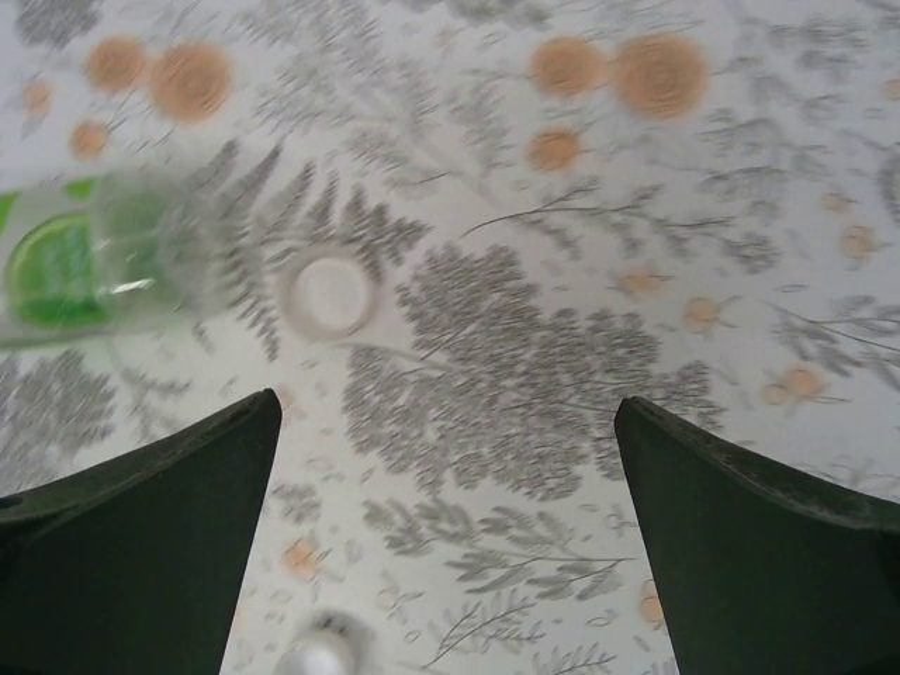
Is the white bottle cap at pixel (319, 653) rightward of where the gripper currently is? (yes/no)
No.

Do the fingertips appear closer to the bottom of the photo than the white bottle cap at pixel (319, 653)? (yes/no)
No.

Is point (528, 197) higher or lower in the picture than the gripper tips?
Higher.

